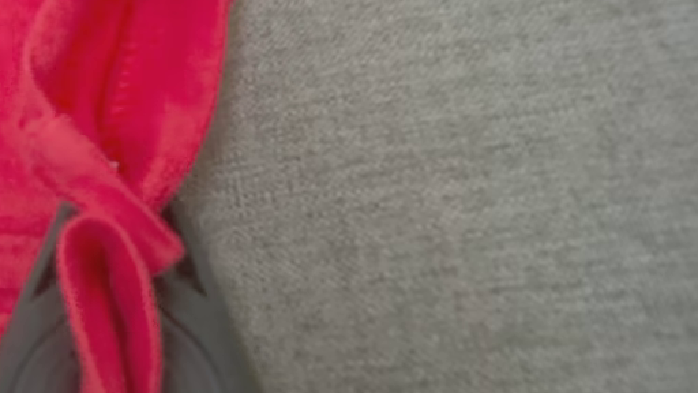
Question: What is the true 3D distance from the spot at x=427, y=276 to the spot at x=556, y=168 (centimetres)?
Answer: Around 2.3 centimetres

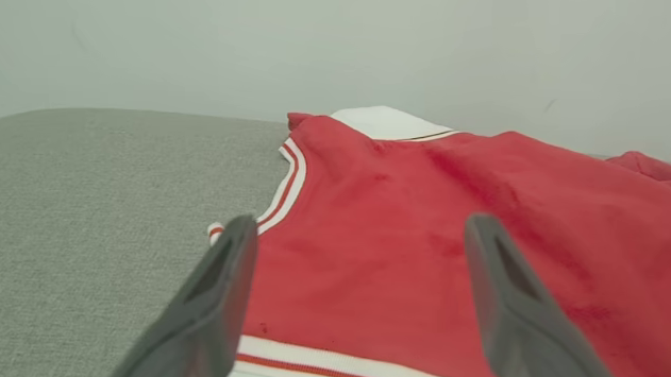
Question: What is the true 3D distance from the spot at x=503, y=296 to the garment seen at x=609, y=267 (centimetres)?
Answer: Around 21.3 centimetres

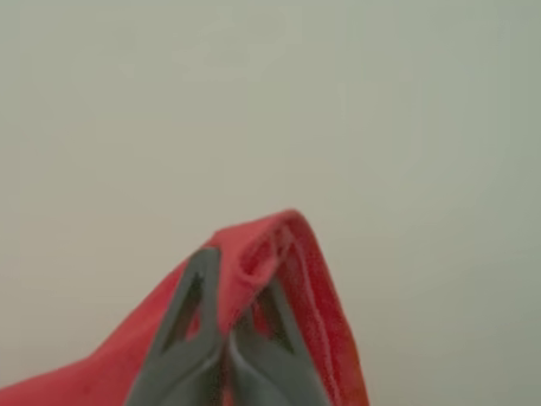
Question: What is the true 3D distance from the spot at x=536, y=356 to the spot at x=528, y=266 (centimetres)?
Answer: Around 3.5 centimetres

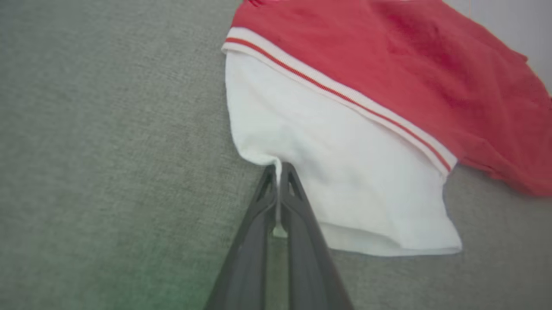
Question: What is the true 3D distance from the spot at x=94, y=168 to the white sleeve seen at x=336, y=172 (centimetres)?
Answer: Around 11.7 centimetres

